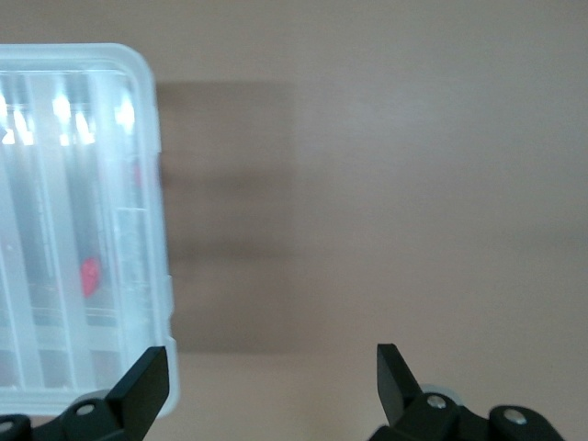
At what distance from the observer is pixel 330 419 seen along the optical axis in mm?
593

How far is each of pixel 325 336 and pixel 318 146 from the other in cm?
29.5

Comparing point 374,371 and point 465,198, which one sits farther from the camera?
point 374,371

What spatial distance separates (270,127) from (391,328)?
1.170 ft

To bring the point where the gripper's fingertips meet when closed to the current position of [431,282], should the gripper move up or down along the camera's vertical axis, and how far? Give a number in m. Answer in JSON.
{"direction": "down", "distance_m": 0.032}

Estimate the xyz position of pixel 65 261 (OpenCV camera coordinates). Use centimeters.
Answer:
(-26.3, 4.5, 40.2)

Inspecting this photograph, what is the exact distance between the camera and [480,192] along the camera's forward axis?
19.85 inches

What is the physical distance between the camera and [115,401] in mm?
113

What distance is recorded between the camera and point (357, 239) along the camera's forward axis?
528mm

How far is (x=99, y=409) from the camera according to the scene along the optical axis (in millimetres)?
104

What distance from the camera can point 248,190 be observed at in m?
0.520

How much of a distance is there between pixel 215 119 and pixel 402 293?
0.377 meters

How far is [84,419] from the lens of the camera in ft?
0.325

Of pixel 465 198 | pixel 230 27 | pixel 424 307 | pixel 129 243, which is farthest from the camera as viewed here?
pixel 424 307

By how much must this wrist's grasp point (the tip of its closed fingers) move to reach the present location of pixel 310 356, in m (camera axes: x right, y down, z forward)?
(0.034, 0.157, 0.407)

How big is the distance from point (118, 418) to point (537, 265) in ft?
1.912

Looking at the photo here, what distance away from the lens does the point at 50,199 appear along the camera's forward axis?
1.283 feet

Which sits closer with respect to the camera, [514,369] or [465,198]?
[465,198]

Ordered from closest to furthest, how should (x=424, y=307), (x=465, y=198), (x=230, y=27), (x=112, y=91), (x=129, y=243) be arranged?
1. (x=112, y=91)
2. (x=129, y=243)
3. (x=230, y=27)
4. (x=465, y=198)
5. (x=424, y=307)

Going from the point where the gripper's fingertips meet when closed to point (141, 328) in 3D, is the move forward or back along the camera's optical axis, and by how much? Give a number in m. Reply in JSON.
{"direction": "forward", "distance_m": 0.231}

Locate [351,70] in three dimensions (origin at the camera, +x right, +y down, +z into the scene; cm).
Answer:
(7.4, -20.5, 47.8)

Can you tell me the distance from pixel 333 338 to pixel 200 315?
8.40 inches

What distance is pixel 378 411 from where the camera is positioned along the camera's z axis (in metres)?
0.584

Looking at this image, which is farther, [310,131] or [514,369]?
[514,369]

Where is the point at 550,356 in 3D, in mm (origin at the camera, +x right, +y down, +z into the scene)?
(398, 210, 551)

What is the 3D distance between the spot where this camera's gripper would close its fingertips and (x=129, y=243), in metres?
0.276

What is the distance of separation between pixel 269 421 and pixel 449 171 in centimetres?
49.6
